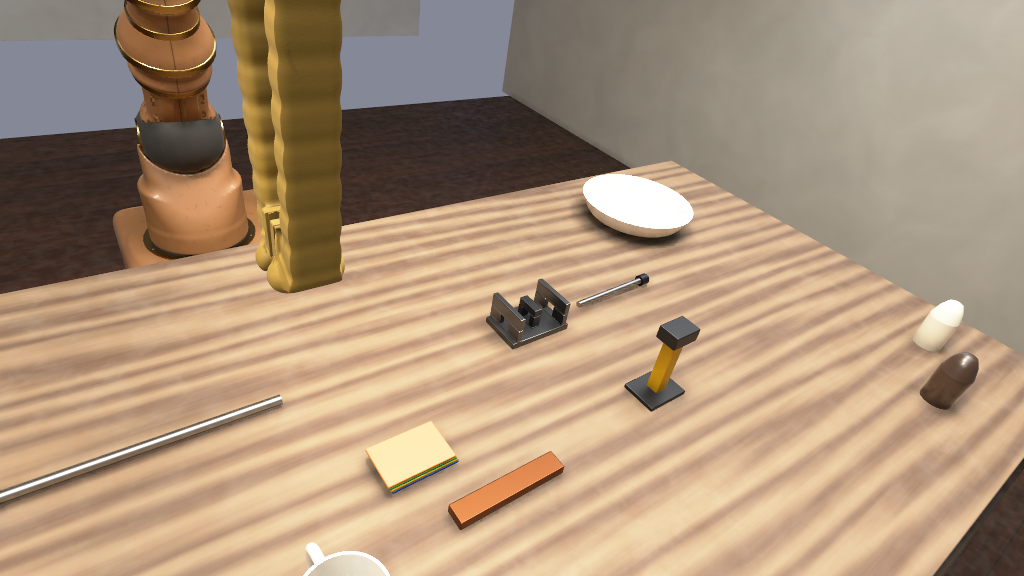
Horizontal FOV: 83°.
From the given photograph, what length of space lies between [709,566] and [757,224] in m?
0.99

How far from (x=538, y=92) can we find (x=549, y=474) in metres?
3.87

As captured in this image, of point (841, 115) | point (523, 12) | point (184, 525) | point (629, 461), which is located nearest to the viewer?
point (184, 525)

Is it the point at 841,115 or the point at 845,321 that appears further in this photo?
the point at 841,115

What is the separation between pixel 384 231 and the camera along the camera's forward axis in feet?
3.84

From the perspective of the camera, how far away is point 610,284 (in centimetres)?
113.9

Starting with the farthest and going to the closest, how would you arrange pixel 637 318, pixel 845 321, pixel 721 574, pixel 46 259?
pixel 46 259
pixel 845 321
pixel 637 318
pixel 721 574

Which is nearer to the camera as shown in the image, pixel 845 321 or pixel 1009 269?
pixel 845 321

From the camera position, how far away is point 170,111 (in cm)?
98.3

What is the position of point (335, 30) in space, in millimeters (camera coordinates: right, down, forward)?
(-76, -110, 247)

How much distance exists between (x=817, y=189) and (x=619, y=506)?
2.56 metres

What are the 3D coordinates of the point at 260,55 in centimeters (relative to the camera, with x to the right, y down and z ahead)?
(-12.5, -11.5, 28.5)

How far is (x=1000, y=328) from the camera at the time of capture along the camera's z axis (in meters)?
2.34

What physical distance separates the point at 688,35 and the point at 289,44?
332.9 centimetres

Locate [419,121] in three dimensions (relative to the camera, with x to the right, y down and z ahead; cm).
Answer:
(-61.1, -109.9, 380.3)

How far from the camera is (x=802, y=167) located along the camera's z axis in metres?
2.81

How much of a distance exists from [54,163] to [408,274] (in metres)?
2.62

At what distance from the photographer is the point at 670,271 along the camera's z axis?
1.21m

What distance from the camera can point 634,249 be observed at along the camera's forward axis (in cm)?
126.4

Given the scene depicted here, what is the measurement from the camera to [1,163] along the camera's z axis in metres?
2.64

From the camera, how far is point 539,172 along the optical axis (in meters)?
3.44

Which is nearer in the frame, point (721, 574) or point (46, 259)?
point (721, 574)

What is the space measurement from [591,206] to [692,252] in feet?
0.82
